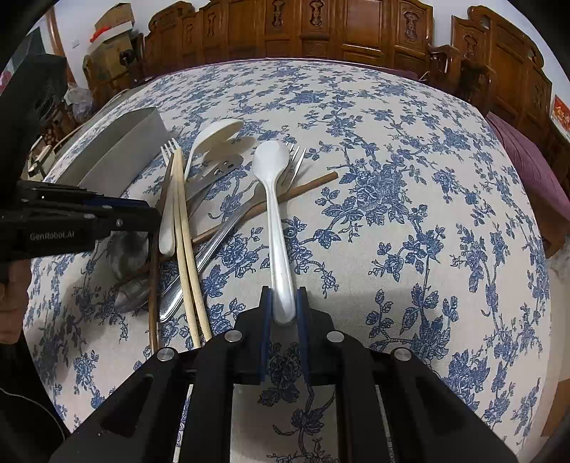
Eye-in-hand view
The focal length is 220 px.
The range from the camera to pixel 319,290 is 132 mm.
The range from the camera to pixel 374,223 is 154 mm.
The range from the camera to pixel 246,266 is 145 mm.
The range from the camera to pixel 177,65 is 1126 mm.
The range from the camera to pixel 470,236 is 139 mm.
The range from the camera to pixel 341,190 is 174 mm.
